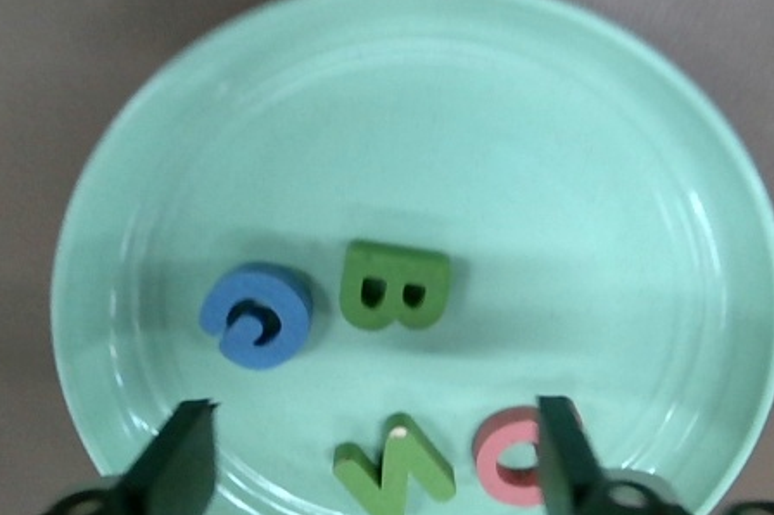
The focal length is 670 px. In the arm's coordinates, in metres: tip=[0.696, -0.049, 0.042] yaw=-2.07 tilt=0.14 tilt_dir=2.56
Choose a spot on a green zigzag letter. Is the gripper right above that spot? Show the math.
Green zigzag letter: at (393, 472)
Going straight down, the gripper lands at: (383, 338)
Gap right in the picture ≈ 0.002 m
Gap up in the picture ≈ -0.046 m
Picture right, in the arm's axes = (cos(yaw), sin(yaw)) = (cos(-2.07), sin(-2.07)) = (-0.479, -0.878)
Picture up, in the arm's axes = (-sin(yaw), cos(yaw)) = (0.878, -0.479)
Move = gap right × picture right + gap up × picture up = 0.002 × (-0.479, -0.878) + (-0.046) × (0.878, -0.479) = (-0.041, 0.020) m
Target = tip + move = (0.696, -0.049) + (-0.041, 0.020) = (0.655, -0.029) m
Distance to move = √((-0.041)² + 0.020²) = 0.046 m
Lined up (within 0.02 m)? 0.046 ≥ 0.02, so no
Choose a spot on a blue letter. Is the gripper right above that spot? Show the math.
Blue letter: at (256, 315)
Going straight down, the gripper lands at: (383, 338)
Gap right in the picture ≈ -0.037 m
Gap up in the picture ≈ 0.011 m
Picture right, in the arm's axes = (cos(yaw), sin(yaw)) = (cos(-2.07), sin(-2.07)) = (-0.479, -0.878)
Picture up, in the arm's axes = (-sin(yaw), cos(yaw)) = (0.878, -0.479)
Move = gap right × picture right + gap up × picture up = -0.037 × (-0.479, -0.878) + 0.011 × (0.878, -0.479) = (0.027, 0.027) m
Target = tip + move = (0.696, -0.049) + (0.027, 0.027) = (0.723, -0.022) m
Distance to move = √(0.027² + 0.027²) = 0.038 m
Lined up (within 0.02 m)? 0.038 ≥ 0.02, so no
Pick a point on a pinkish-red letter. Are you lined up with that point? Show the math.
Pinkish-red letter: at (512, 458)
Going straight down, the gripper lands at: (383, 338)
Gap right in the picture ≈ 0.040 m
Gap up in the picture ≈ -0.042 m
Picture right, in the arm's axes = (cos(yaw), sin(yaw)) = (cos(-2.07), sin(-2.07)) = (-0.479, -0.878)
Picture up, in the arm's axes = (-sin(yaw), cos(yaw)) = (0.878, -0.479)
Move = gap right × picture right + gap up × picture up = 0.040 × (-0.479, -0.878) + (-0.042) × (0.878, -0.479) = (-0.056, -0.015) m
Target = tip + move = (0.696, -0.049) + (-0.056, -0.015) = (0.640, -0.064) m
Distance to move = √((-0.056)² + (-0.015)²) = 0.058 m
Lined up (within 0.02 m)? 0.058 ≥ 0.02, so no
